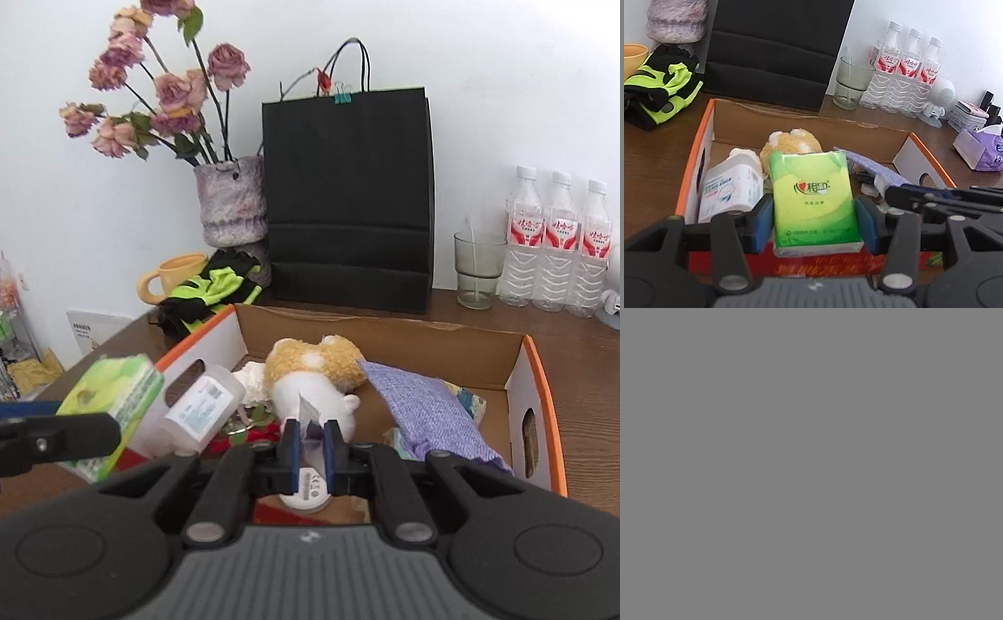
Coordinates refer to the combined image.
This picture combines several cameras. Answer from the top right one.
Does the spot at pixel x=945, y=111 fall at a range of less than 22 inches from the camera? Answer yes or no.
no
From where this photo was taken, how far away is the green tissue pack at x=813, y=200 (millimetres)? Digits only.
150
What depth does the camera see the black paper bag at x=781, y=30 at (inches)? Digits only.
19.3
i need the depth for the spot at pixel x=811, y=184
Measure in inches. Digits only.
6.1
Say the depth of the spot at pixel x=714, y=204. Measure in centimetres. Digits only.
25.5
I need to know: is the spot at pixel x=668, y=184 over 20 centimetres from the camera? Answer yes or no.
yes
